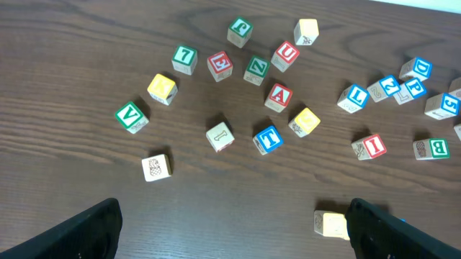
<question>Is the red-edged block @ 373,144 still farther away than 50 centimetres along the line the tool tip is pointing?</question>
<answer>Nope</answer>
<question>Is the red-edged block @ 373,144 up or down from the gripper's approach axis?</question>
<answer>Down</answer>
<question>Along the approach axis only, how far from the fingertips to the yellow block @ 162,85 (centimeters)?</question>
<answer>26.0 centimetres</answer>
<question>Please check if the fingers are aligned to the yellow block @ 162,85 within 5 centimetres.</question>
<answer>Nope</answer>
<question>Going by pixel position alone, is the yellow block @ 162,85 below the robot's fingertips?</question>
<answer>Nope</answer>
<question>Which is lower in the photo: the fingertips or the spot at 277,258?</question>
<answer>The spot at 277,258</answer>
